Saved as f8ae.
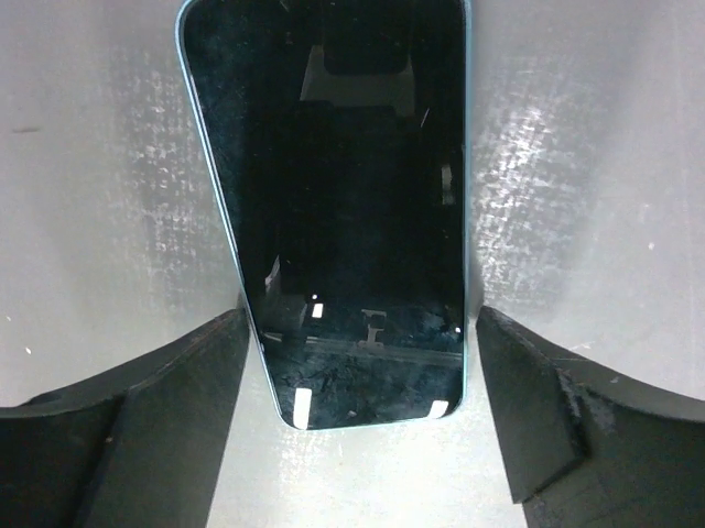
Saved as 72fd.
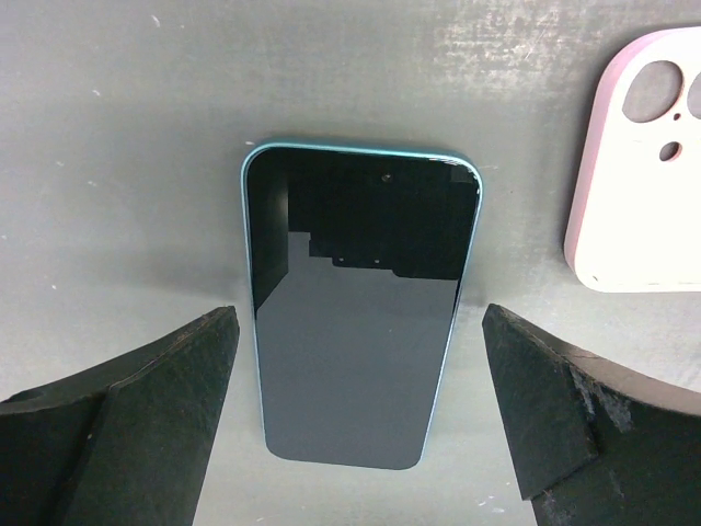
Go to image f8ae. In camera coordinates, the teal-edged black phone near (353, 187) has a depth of 126 millimetres.
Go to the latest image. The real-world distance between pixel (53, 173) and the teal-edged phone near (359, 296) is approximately 108 millimetres.
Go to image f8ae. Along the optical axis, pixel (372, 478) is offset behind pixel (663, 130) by 78 millimetres.
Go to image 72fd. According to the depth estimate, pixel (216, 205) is 140 millimetres from the camera.
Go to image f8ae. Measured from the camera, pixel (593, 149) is 123 millimetres away.
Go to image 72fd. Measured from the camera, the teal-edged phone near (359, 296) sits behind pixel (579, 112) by 26 millimetres.
